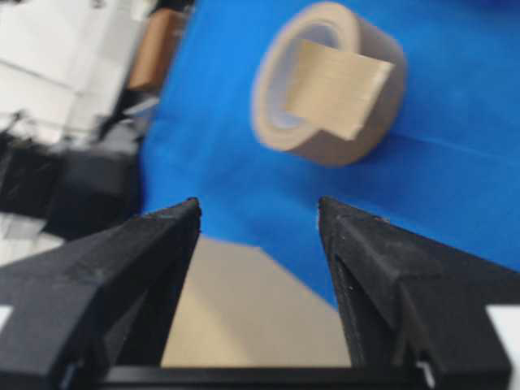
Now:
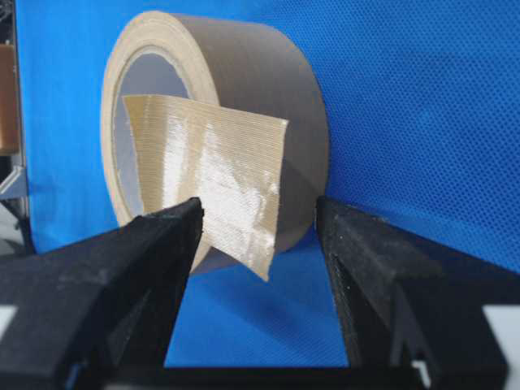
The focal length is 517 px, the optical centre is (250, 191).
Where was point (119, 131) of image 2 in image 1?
[284, 68]
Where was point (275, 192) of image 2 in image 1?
[373, 100]
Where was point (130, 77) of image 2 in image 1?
[305, 38]
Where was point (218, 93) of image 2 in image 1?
[362, 49]
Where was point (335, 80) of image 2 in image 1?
[417, 72]
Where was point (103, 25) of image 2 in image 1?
[274, 17]
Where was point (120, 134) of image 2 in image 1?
[283, 70]
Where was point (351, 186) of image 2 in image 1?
[406, 127]
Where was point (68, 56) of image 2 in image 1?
[235, 31]
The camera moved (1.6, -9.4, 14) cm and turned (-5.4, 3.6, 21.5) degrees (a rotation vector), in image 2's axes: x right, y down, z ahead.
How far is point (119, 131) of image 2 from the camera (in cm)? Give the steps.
In image 1: (284, 68)
Lens distortion: small
Without the rotation = (284, 68) rotated by (5.4, -3.6, -21.5) degrees = (195, 18)
Parallax in y = 18 − 131 = -113 px
Pixels from centre = 18 − 191 = -173 px
Depth = (focal length × move down − pixels from centre × move ahead) / parallax = (517 × (-9.4) − (-173) × 14) / (-113) = (-4859.8 − (-2422)) / (-113) = -2437.8 / (-113) = 21.6 cm
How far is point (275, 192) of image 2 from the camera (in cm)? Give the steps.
In image 1: (373, 100)
Lens distortion: small
Without the rotation = (373, 100) rotated by (5.4, -3.6, -21.5) degrees = (291, 17)
Parallax in y = 17 − 192 = -175 px
Pixels from centre = 17 − 191 = -174 px
Depth = (focal length × move down − pixels from centre × move ahead) / parallax = (517 × (-9.4) − (-174) × 14) / (-175) = (-4859.8 − (-2436)) / (-175) = -2423.8 / (-175) = 13.9 cm
